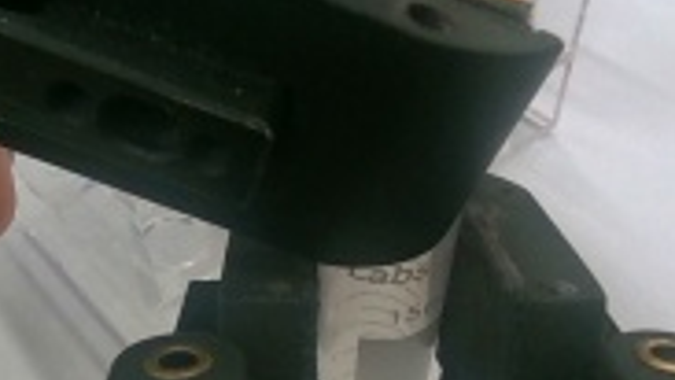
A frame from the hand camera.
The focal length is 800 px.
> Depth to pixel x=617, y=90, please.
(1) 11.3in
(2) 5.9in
1
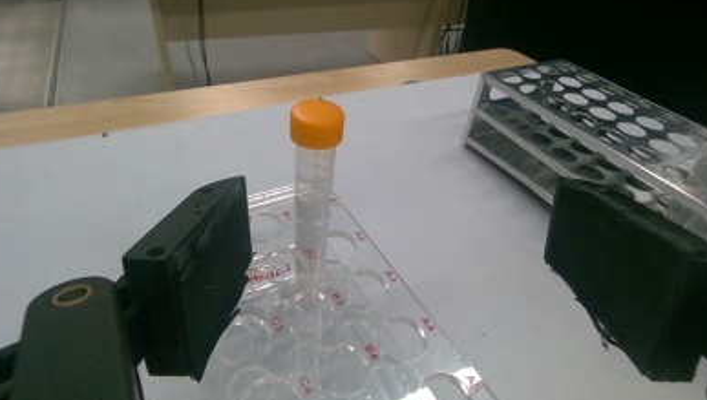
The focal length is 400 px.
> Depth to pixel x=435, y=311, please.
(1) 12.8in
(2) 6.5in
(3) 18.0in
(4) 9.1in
4
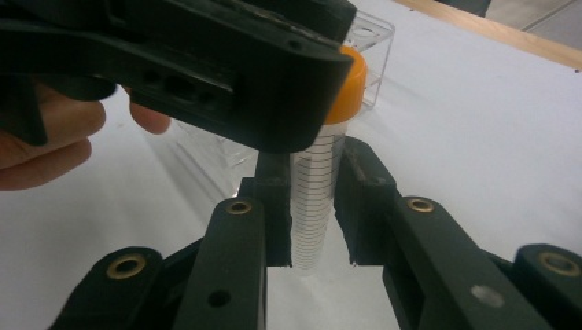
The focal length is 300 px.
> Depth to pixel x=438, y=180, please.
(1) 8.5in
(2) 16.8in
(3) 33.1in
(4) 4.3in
1
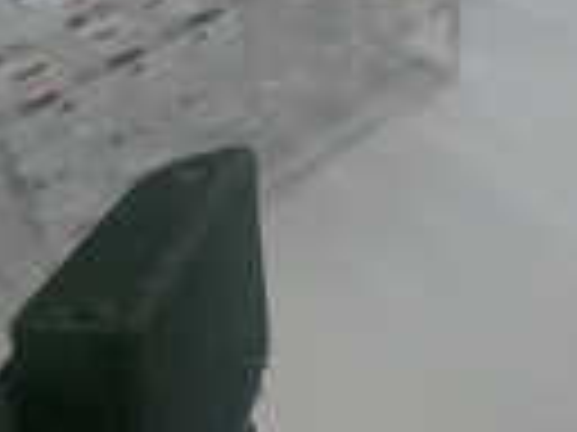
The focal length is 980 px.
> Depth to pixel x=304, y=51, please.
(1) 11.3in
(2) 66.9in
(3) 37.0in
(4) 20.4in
1
